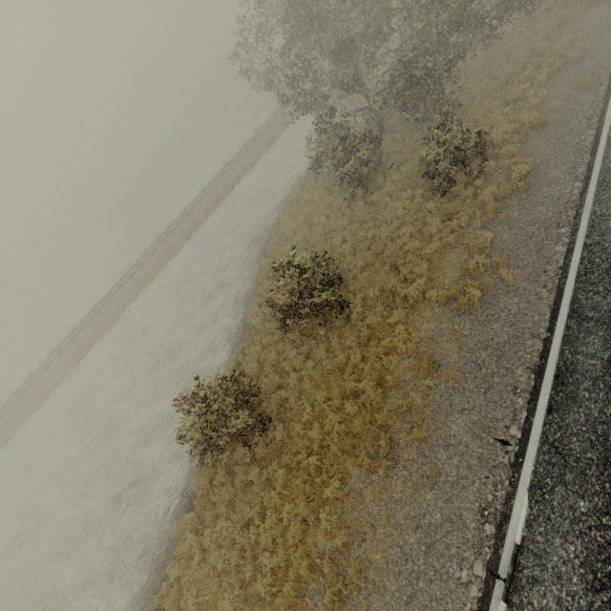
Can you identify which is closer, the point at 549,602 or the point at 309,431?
the point at 549,602

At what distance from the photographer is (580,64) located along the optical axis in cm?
1418

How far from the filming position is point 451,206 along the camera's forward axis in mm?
12477

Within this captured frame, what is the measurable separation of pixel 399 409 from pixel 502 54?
21723 mm

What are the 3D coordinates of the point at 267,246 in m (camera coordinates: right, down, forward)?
(-2.44, -3.80, 19.75)

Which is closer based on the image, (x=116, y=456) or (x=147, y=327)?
(x=116, y=456)

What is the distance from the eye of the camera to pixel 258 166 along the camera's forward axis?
105 ft

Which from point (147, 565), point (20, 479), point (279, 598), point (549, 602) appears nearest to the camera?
point (549, 602)

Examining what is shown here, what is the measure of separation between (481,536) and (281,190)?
2362 cm

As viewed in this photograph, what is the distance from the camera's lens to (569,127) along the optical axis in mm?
12172

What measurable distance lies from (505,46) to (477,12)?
7396mm

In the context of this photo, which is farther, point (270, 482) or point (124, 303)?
point (124, 303)

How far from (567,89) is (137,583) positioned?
25.9 m

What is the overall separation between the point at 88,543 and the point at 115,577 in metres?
2.80

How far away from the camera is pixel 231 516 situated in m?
9.62

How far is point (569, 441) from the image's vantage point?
649 centimetres

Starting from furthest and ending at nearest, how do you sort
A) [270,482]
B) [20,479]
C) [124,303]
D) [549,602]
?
[124,303], [20,479], [270,482], [549,602]

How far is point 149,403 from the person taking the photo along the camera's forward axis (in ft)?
53.9

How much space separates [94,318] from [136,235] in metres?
18.8

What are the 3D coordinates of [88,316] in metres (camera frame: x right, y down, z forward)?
(-19.76, 1.00, 27.80)
